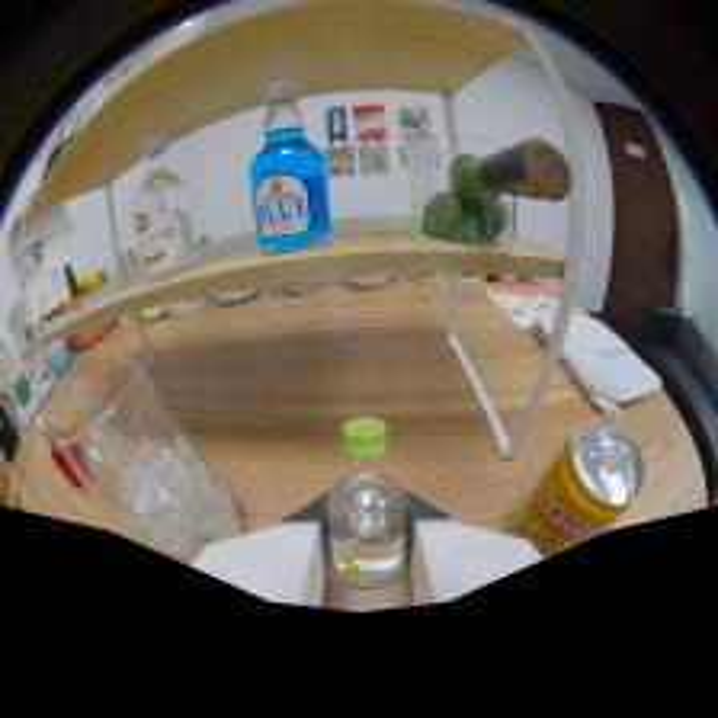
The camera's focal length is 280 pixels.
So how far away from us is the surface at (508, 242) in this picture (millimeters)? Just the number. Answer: 114
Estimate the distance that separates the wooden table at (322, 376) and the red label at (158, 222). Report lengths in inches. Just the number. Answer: 9.1
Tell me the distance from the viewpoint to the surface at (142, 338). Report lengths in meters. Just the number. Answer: 0.351
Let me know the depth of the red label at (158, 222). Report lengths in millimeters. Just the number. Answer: 112
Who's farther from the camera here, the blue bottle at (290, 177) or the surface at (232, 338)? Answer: surface at (232, 338)
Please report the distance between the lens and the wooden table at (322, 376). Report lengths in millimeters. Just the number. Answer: 310
